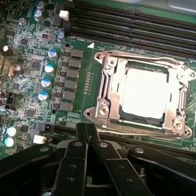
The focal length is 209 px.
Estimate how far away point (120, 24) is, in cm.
20.8
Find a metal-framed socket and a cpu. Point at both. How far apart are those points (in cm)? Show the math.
Metal-framed socket: pixel (104, 96), depth ≈ 19.3 cm
Cpu: pixel (144, 94), depth ≈ 19.2 cm
Gap in the image plane ≈ 3.7 cm
Depth gap = 19.3 − 19.2 = 0.1 cm
Distance = √(gap in the image plane² + depth gap²) = √(3.7² + 0.1²) = 3.7 cm
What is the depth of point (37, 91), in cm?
19.7
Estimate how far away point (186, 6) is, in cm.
20.4
